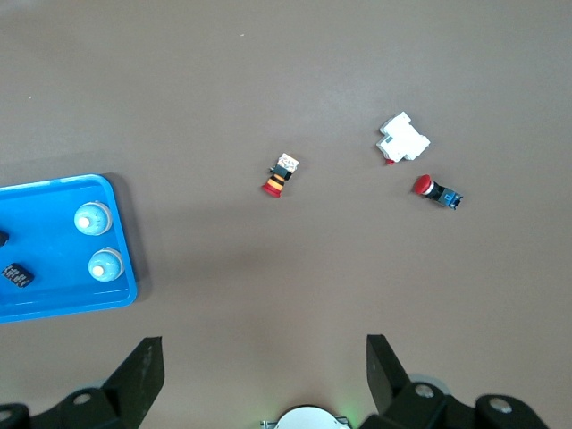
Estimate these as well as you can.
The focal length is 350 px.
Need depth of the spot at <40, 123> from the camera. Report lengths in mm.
640 mm, roughly.
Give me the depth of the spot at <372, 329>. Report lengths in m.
I'd estimate 0.704 m.
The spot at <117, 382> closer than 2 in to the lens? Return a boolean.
false
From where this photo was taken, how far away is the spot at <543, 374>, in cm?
The spot at <543, 374> sits about 71.5 cm away.
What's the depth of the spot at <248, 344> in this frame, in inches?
I'd say 28.2 in.
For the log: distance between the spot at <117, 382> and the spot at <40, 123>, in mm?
My estimate is 701 mm.
